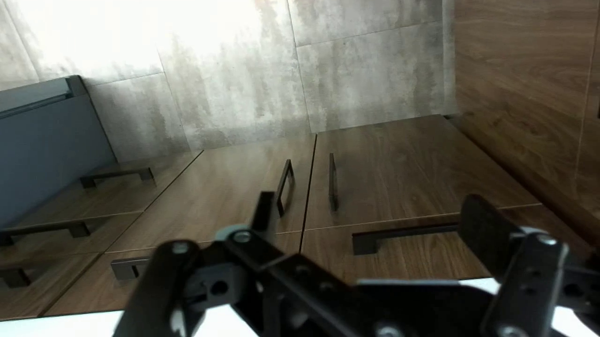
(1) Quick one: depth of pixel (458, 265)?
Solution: 0.449 metres
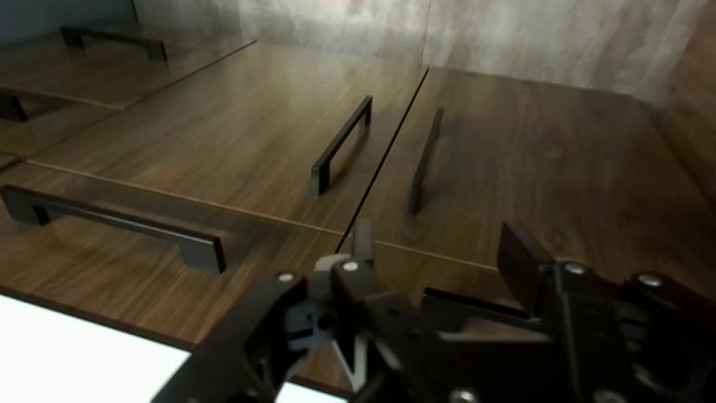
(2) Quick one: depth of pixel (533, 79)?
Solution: 0.891 metres
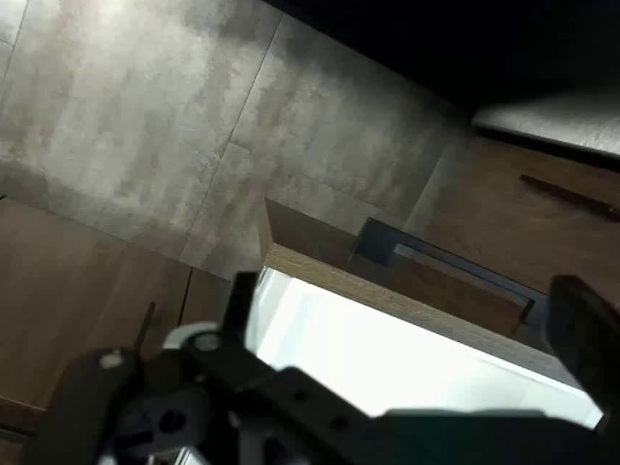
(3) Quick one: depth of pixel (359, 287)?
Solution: 0.410 metres
